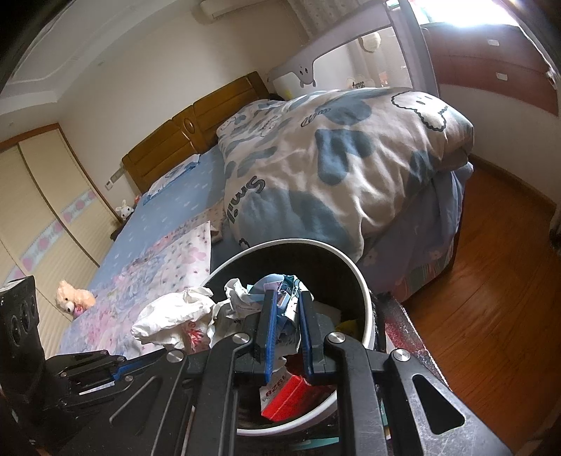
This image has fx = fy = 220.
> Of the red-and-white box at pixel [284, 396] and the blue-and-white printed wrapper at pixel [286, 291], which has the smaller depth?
The blue-and-white printed wrapper.
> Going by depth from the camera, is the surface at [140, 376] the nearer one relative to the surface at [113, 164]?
Yes.
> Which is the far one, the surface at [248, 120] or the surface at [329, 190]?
The surface at [248, 120].
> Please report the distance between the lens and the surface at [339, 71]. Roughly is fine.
0.74 m.
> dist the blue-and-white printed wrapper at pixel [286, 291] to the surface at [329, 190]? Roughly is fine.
0.23 m.
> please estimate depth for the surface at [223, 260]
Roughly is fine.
0.44 m.
